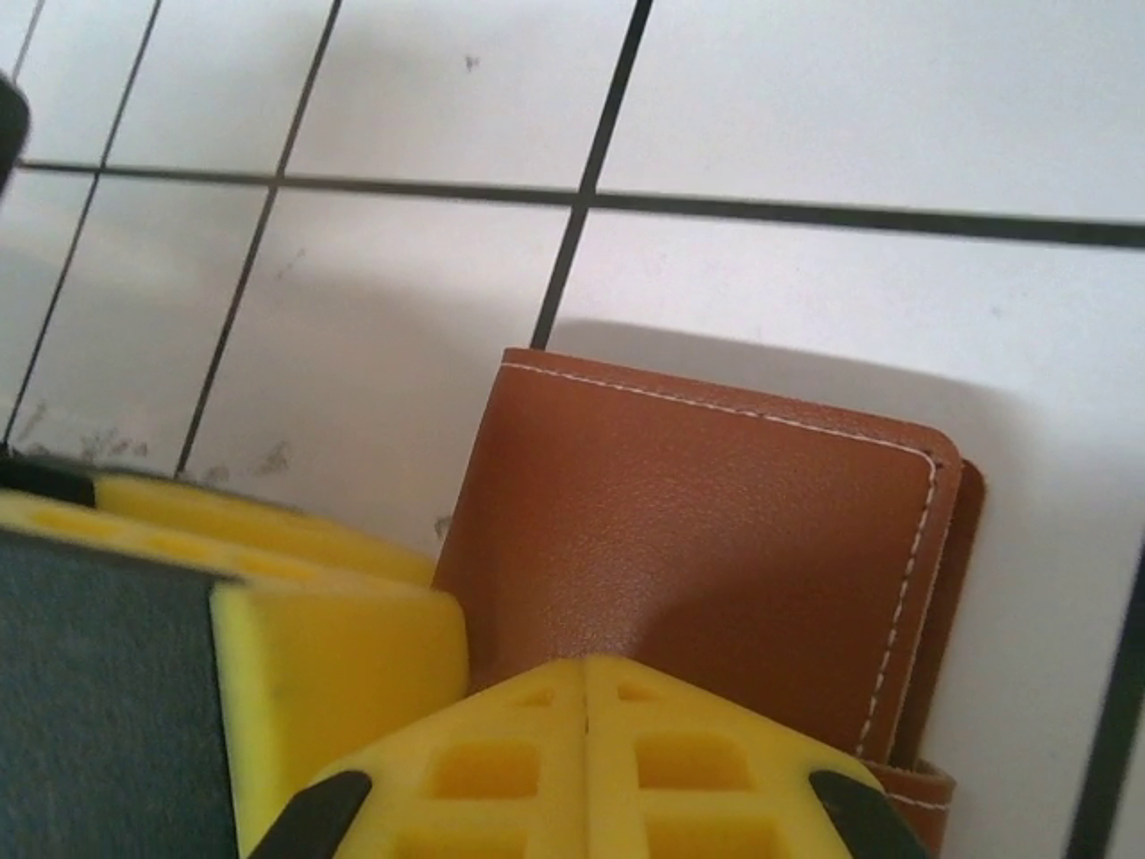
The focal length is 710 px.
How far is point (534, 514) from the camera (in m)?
0.11
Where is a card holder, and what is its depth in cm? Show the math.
Location: (716, 527)
Endpoints: (459, 500), (945, 642)
Apparent span = sqrt((945 - 459)^2 + (642 - 500)^2) = 506 px
Actual span ≈ 7.5 cm
Depth = focal length * actual span / apparent span = 710 * 7.5 / 506 = 10.5 cm
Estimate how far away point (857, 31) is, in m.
0.12
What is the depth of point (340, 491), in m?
0.16
